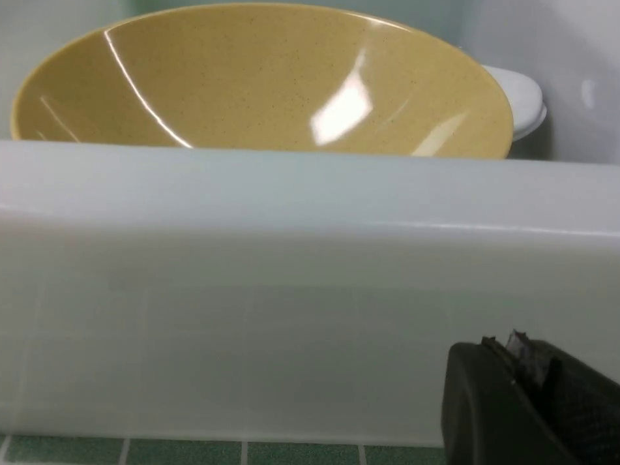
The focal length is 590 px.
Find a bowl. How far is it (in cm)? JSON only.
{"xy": [219, 75], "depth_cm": 34.9}
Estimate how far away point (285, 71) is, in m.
0.35
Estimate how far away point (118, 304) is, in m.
0.16
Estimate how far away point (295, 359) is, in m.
0.19
